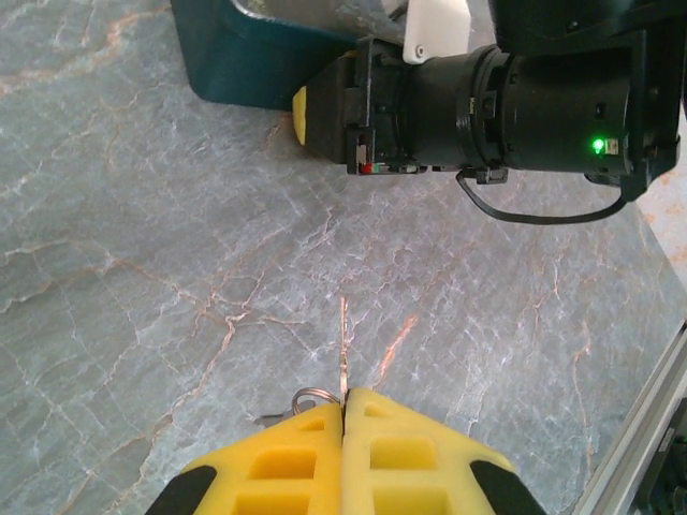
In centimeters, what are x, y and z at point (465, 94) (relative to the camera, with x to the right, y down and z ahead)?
(5.8, -7.5, 19.2)

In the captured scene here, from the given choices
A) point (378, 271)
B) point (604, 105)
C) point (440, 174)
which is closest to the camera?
point (604, 105)

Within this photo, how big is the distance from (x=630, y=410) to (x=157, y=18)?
1.759 feet

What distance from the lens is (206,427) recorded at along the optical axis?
20.3cm

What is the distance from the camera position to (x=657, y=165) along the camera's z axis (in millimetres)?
161

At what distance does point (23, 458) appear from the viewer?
164 millimetres

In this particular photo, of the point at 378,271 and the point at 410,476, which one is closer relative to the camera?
the point at 410,476

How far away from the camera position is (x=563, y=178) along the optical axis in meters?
0.518

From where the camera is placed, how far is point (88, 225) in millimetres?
205

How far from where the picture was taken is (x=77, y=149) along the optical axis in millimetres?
214

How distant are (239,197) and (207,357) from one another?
9.7 cm

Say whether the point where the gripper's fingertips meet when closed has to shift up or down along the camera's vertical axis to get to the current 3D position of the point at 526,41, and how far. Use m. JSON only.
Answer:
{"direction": "up", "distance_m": 0.112}

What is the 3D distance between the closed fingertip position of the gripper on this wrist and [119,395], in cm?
14.0

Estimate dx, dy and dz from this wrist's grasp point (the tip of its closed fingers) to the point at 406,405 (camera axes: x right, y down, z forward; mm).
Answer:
(43, 60, 180)

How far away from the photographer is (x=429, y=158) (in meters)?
0.222

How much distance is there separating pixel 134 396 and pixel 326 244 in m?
0.144

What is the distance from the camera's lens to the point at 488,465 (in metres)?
0.062

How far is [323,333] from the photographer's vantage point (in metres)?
0.257

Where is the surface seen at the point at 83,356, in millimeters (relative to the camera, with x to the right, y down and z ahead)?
(-113, 44, 186)

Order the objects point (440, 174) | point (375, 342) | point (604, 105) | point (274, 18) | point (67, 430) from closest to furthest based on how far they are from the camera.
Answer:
point (604, 105)
point (67, 430)
point (274, 18)
point (375, 342)
point (440, 174)

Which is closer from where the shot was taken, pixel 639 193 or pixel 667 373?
pixel 639 193

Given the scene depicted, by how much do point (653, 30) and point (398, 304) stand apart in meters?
0.202

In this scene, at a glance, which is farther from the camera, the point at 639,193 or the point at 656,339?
the point at 656,339

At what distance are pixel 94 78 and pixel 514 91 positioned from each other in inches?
8.60

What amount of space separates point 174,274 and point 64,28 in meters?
0.152

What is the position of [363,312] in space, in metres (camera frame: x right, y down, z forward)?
(0.016, 0.036, 0.279)

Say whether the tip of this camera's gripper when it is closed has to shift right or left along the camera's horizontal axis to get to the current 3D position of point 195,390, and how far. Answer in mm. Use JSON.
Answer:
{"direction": "left", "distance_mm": 71}
